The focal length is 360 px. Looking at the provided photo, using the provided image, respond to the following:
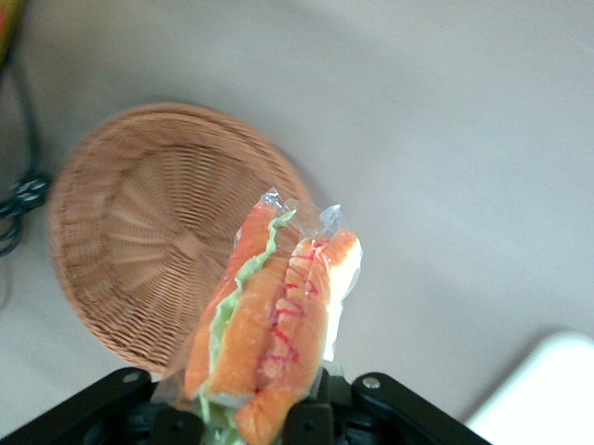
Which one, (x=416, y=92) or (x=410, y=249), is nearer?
(x=416, y=92)

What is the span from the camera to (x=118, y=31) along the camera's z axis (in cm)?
37.5

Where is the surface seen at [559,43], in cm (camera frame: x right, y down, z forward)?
(23.5, -16.7, 32.5)

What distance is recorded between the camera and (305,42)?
0.353 meters

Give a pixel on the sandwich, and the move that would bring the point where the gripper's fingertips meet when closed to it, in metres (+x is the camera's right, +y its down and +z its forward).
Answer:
[274, 320], offset (0.004, -0.024, -0.054)

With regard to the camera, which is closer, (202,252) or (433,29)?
(433,29)

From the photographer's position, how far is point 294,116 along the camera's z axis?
14.54 inches

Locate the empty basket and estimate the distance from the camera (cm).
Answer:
[140, 250], 41.4 cm

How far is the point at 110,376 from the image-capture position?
4.29 inches

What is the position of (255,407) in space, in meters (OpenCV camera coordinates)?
(-0.011, 0.045, 0.089)

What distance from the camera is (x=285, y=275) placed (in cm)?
12.6

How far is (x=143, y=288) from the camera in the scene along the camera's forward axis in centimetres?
42.4

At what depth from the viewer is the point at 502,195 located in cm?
35.9

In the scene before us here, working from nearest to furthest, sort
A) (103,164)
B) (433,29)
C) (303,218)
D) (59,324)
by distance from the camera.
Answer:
(303,218), (433,29), (103,164), (59,324)

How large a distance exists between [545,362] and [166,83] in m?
0.505

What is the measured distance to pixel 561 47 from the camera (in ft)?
1.068

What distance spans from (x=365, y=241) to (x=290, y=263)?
0.267m

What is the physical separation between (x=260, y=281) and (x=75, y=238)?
1.171 ft

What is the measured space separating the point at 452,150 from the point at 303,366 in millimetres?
319
